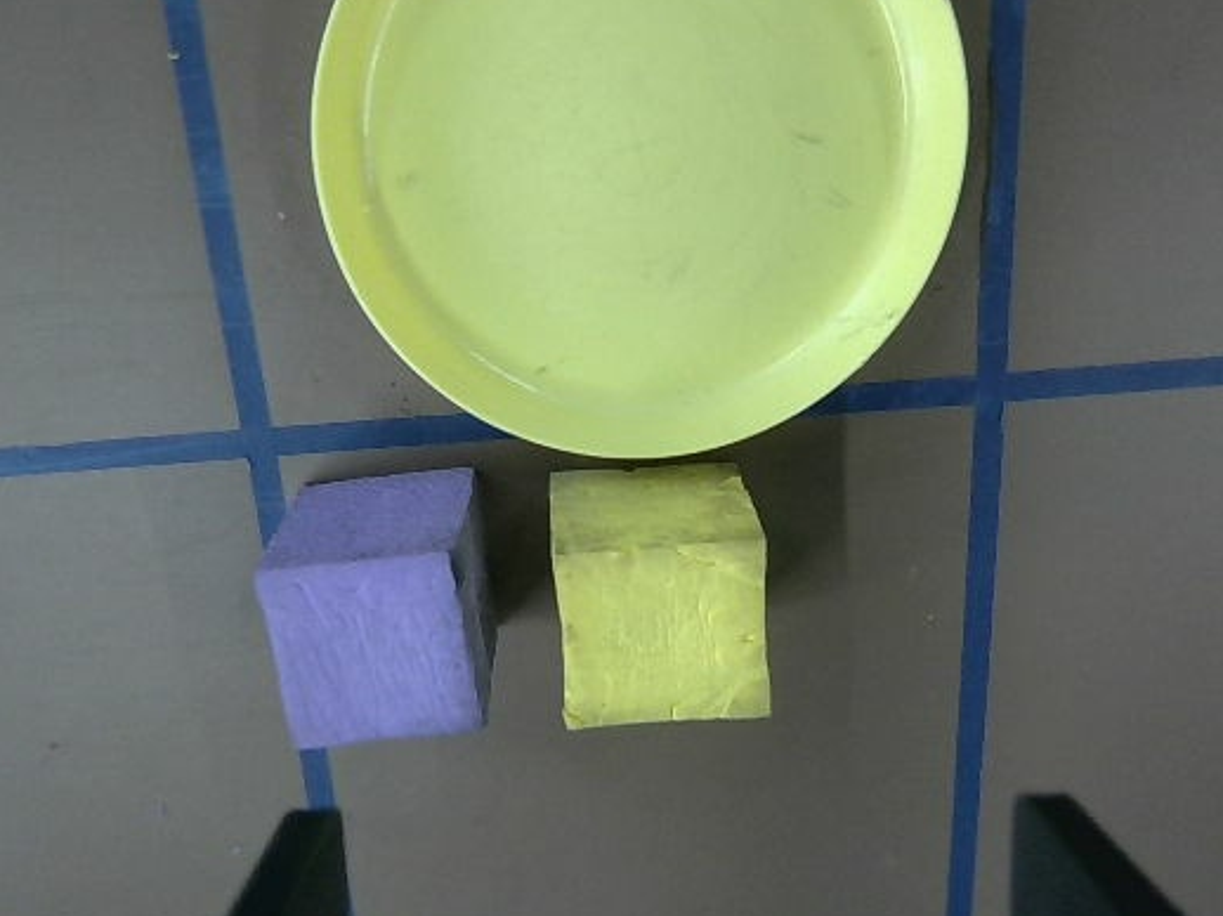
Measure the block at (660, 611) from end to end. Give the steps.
True span: about 7.9 cm
Endpoints: (654, 467), (666, 719)
Apparent span = sqrt((666 - 654)^2 + (719 - 467)^2) = 252 px
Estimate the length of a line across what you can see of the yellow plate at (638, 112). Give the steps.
True span: about 18.5 cm
Endpoints: (315, 155), (962, 155)
Apparent span = 962 - 315 = 647 px
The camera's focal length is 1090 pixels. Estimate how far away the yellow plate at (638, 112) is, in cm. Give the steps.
Depth = focal length * true span / apparent span = 1090 * 18.5 / 647 = 31.2 cm
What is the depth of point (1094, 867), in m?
0.12
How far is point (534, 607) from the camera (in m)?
0.38
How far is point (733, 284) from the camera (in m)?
0.34
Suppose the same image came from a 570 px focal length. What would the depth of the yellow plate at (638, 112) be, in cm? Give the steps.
Depth = focal length * true span / apparent span = 570 * 18.5 / 647 = 16.3 cm
